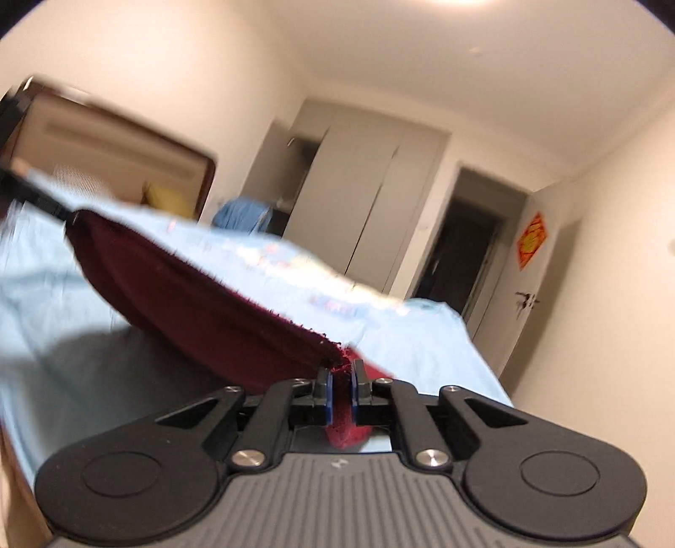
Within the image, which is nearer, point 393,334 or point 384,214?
point 393,334

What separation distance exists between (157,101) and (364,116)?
220.6cm

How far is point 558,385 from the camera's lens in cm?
168.9

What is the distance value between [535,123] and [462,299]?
106.32 inches

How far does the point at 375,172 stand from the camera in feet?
10.161

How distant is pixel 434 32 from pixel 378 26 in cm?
48.9

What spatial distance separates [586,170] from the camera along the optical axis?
2.205m

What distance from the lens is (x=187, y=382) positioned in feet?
1.033

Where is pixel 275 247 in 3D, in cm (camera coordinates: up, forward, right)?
(25.4, 190.4, -40.5)

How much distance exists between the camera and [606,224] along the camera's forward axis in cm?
166.6

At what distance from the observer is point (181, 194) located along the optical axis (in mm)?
2057

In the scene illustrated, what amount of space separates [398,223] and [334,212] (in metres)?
0.673

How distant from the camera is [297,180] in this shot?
394.1 centimetres

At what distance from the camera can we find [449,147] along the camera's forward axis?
2891mm

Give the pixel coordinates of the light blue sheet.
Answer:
(421, 337)

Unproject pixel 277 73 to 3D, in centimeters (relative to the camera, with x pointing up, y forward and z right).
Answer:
(226.9, 267.2, -67.0)

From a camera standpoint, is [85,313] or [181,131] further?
[181,131]

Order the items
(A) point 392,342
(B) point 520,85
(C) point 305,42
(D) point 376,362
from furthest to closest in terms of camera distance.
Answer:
(C) point 305,42
(B) point 520,85
(A) point 392,342
(D) point 376,362
